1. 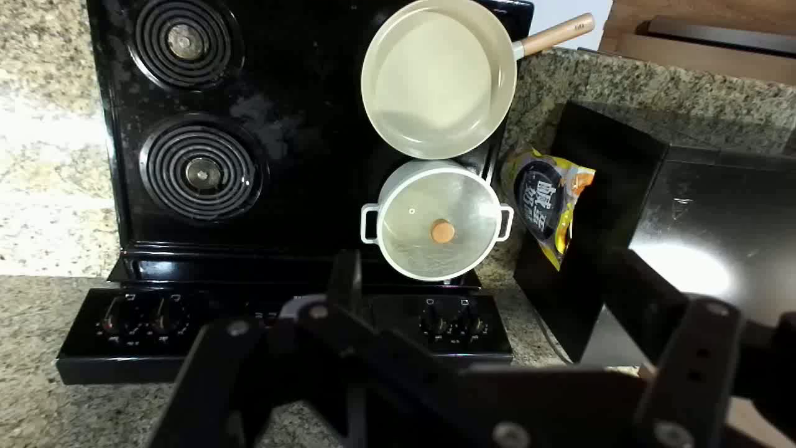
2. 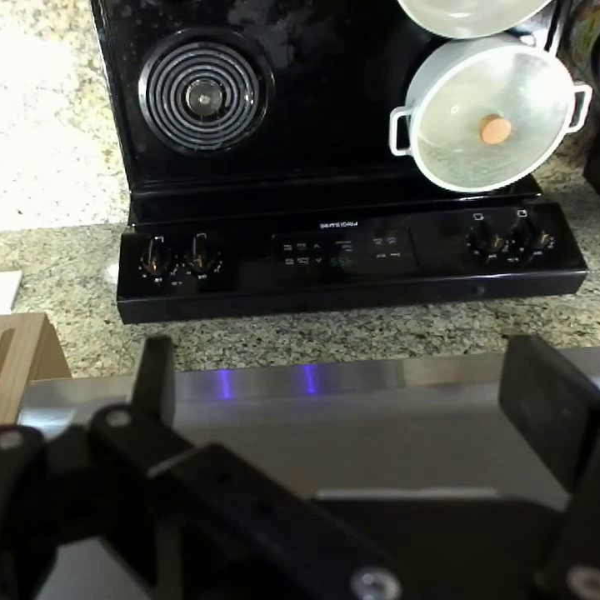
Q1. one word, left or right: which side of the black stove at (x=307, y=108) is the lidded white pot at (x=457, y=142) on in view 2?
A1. right

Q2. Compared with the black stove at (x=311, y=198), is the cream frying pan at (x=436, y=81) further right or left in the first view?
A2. right

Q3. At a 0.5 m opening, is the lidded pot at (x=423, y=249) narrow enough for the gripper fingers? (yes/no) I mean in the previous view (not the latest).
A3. yes

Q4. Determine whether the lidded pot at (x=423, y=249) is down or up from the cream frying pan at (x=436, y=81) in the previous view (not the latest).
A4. down

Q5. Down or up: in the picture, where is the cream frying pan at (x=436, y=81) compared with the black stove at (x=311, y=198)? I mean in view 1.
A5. up

